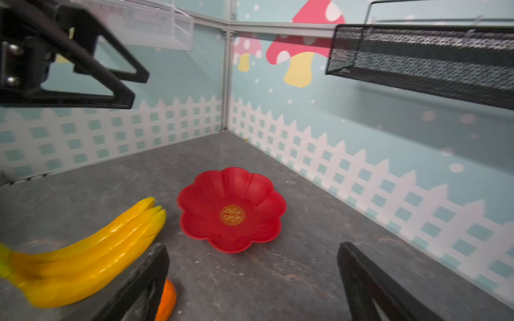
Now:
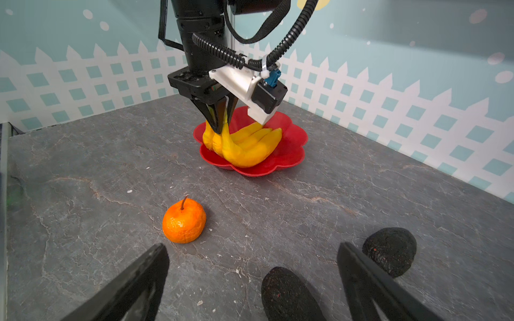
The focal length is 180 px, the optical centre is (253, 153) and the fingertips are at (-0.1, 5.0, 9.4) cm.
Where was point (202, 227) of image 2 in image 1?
[170, 312]
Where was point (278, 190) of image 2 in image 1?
[254, 264]
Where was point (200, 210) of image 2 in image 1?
[171, 292]
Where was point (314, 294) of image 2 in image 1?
out of view
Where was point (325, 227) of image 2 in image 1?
[295, 313]
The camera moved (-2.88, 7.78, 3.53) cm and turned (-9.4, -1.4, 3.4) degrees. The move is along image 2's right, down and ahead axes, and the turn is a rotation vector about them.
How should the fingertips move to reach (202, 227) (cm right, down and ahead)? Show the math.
Same point in image 1: (170, 312)
Lens distortion: small, but non-square pixels can throw off triangulation
Depth by eye: about 26.9 cm
Right of the camera: about -7.5 cm
Down from the camera: about 10.4 cm
From the fingertips = (right, down, depth) - fingertips = (-7.5, 10.4, 26.9) - (-0.1, 5.0, 9.4) = (-7.4, 5.4, 17.5) cm
Would the fingertips close on that exact spot? no
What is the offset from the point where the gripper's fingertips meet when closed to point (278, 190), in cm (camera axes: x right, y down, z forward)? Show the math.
Same point in image 1: (254, 264)
Lens distortion: small, but non-square pixels can throw off triangulation
Depth by eye: about 35.6 cm
Right of the camera: about 5.0 cm
Down from the camera: about 6.9 cm
From the fingertips = (right, down, depth) - fingertips = (5.0, 6.9, 35.6) - (-0.1, 5.0, 9.4) = (5.1, 1.9, 26.2) cm
Would the fingertips close on that exact spot? no
